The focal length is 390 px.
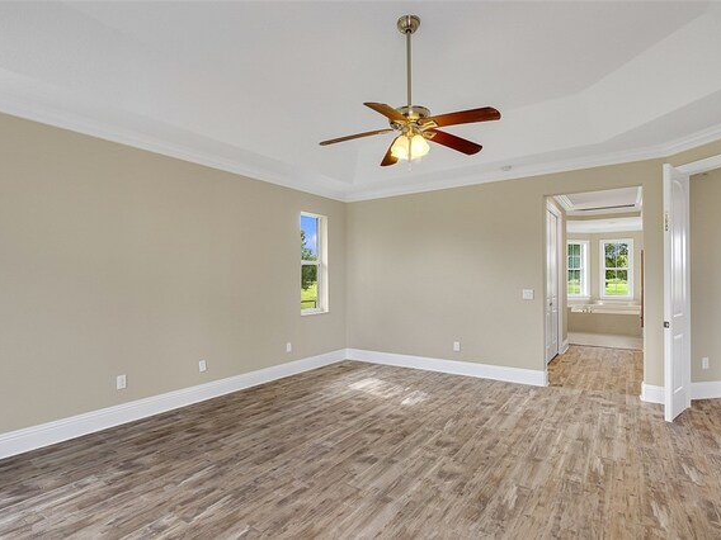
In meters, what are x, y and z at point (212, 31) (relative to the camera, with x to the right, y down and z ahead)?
(-1.05, -1.70, 2.76)

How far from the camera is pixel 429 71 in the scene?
3317mm

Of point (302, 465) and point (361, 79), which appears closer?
point (302, 465)

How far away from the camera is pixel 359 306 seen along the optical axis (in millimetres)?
6316

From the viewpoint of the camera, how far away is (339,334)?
20.7ft

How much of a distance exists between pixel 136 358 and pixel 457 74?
394cm

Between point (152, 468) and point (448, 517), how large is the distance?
6.82ft

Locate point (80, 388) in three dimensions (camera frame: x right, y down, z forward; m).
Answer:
(-2.41, 1.02, 3.36)

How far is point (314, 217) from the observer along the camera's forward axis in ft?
19.9

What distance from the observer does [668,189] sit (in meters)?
3.61

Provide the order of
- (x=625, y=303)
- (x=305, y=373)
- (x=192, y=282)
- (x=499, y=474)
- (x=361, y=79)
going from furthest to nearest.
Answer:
(x=625, y=303) > (x=305, y=373) > (x=192, y=282) > (x=361, y=79) > (x=499, y=474)

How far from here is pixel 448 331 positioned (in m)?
5.48

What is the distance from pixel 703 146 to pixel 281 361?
5218 mm

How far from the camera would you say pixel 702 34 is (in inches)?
108

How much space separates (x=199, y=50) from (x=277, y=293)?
3.02m

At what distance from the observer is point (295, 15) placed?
2611 millimetres

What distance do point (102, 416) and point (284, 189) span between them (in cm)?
331

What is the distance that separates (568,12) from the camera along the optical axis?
2.58m

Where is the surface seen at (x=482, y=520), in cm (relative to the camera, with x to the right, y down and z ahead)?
(69, 142, 220)

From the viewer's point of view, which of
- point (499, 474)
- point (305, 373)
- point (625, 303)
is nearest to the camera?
point (499, 474)

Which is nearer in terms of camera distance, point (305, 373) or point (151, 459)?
point (151, 459)

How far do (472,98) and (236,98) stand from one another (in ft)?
7.45
